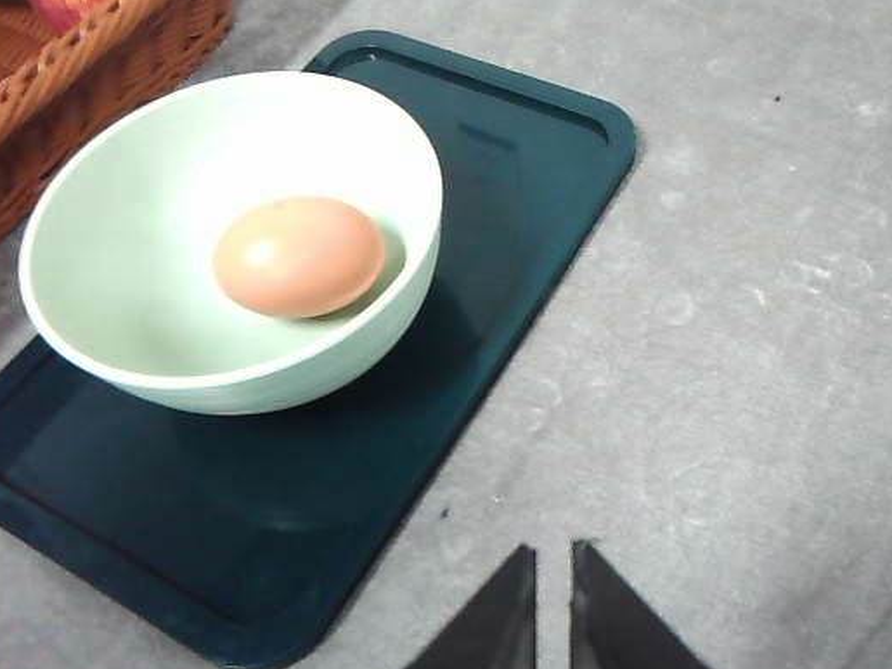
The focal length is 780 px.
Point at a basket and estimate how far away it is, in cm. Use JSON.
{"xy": [123, 56], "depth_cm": 32.7}
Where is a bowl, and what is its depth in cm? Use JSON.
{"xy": [141, 314], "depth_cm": 27.3}
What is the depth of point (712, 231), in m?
0.32
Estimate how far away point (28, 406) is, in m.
0.28
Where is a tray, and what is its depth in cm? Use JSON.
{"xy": [504, 194], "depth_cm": 32.8}
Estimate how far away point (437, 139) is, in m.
0.35
